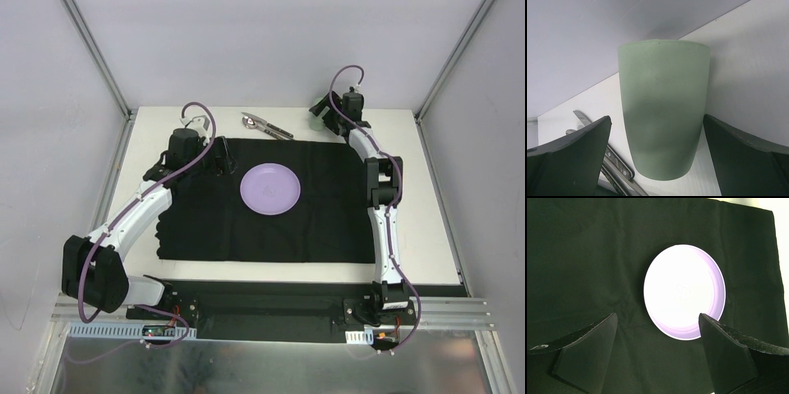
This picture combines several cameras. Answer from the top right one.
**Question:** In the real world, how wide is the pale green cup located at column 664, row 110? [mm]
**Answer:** I'd estimate 64 millimetres.

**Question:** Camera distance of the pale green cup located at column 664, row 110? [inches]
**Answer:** I'd say 4.3 inches.

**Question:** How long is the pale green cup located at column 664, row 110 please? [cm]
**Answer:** Best guess, 10.3 centimetres.

